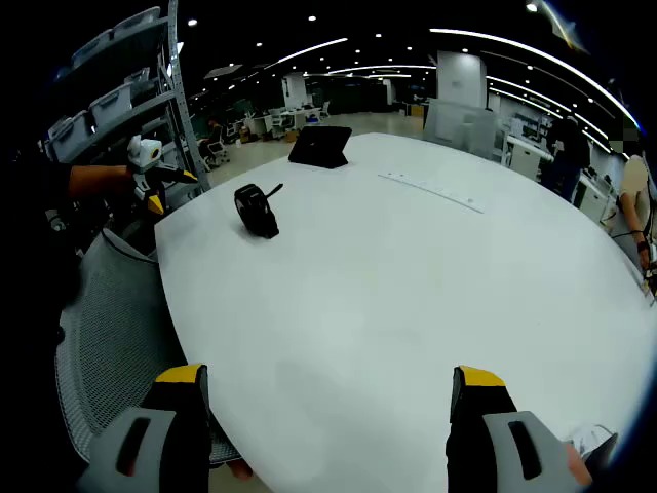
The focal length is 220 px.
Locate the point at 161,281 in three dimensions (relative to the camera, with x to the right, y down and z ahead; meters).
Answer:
(-0.365, 0.049, 0.364)

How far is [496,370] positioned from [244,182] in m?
0.75

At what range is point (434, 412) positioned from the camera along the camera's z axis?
16.0 centimetres

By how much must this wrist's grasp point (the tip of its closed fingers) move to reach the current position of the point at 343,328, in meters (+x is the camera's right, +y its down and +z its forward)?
(0.010, 0.019, 0.119)

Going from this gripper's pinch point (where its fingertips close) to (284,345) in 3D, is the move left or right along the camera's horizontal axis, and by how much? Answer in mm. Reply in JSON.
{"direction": "left", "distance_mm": 57}

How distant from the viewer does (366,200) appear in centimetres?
44.3

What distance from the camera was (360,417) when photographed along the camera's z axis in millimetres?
169

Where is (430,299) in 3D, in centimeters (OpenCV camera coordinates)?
(12.9, 5.2, 25.9)

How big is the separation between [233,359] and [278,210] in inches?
12.47

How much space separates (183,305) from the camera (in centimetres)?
28.4

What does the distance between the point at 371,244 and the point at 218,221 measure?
13.71 inches

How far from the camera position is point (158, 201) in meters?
0.34

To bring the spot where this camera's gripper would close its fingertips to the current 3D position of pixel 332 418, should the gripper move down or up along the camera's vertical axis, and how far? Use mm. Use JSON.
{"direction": "down", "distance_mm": 93}

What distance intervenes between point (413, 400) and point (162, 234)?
67.0 centimetres

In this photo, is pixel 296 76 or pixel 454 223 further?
pixel 296 76

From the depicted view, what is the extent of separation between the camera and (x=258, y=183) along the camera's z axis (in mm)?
588

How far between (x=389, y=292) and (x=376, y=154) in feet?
1.83

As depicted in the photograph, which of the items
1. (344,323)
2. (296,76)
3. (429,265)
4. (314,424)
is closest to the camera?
(314,424)

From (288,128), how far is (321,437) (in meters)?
4.92

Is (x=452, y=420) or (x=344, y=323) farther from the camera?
(x=344, y=323)

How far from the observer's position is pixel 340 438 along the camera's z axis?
15.5cm

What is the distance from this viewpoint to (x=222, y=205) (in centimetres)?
51.4

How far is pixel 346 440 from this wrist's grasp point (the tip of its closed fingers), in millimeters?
113

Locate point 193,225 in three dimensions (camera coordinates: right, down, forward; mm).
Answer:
(-358, -87, 481)

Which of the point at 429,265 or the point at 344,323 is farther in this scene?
the point at 429,265

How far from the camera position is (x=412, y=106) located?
4.39 m

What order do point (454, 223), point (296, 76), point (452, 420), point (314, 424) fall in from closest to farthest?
1. point (452, 420)
2. point (314, 424)
3. point (454, 223)
4. point (296, 76)
